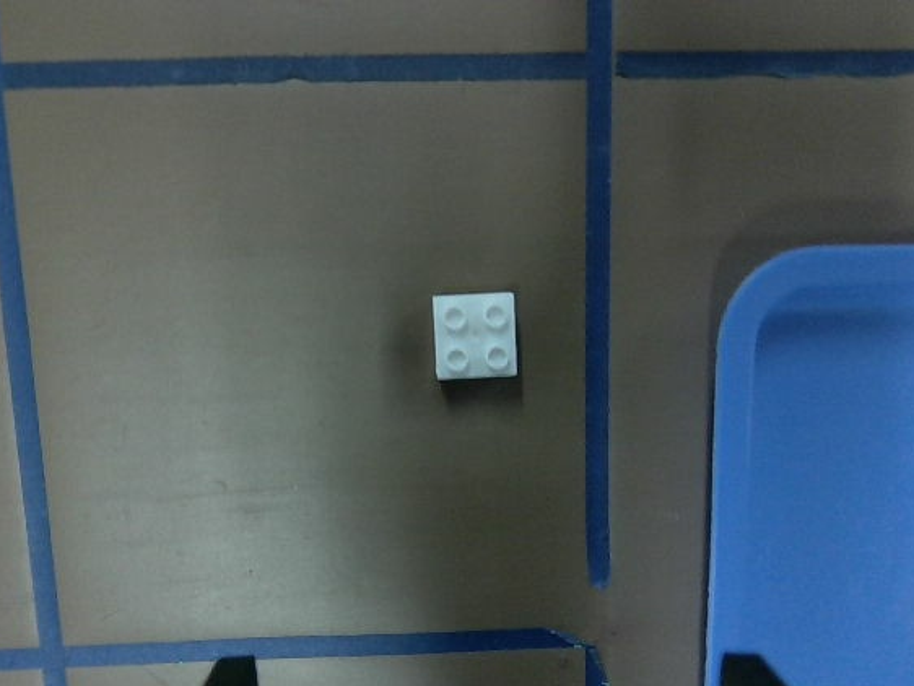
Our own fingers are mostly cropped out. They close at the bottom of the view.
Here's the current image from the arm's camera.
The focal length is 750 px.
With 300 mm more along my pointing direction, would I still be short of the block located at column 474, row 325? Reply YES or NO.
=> NO
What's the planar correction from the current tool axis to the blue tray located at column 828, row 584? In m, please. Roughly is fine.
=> You'd move 0.15 m right and 0.04 m down.
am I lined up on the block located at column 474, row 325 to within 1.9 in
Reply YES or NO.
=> NO
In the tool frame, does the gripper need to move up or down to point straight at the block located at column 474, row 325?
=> Go up.
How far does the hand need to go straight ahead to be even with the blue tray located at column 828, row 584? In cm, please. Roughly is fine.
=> Around 15 cm to go.
